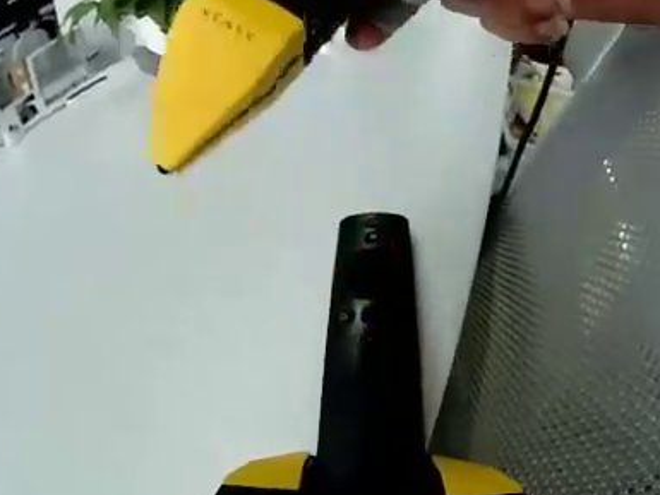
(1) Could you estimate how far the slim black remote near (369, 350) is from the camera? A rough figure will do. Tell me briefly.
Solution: About 120 mm.
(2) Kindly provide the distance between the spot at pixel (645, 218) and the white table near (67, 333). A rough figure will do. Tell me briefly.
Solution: Just about 294 mm.
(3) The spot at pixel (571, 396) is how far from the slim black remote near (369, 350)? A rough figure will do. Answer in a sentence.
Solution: They're about 77 mm apart.
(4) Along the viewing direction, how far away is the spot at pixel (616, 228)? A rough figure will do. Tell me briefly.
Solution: 108 mm or so.
